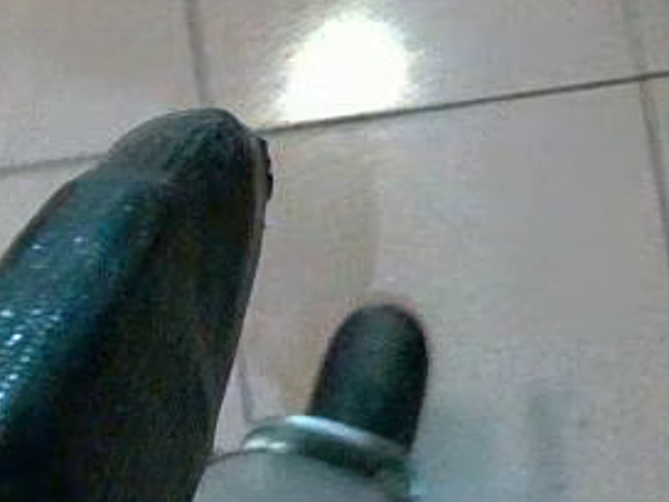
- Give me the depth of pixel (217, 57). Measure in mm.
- About 680 millimetres from the camera.
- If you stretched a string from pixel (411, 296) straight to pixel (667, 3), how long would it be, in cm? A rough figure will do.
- They're about 27 centimetres apart.
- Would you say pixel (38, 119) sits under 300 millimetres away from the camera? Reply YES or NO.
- NO.
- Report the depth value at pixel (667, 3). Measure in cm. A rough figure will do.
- I'd say 66 centimetres.
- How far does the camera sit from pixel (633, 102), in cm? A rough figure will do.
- 67 centimetres, roughly.
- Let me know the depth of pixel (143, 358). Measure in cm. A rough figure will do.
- Around 7 centimetres.
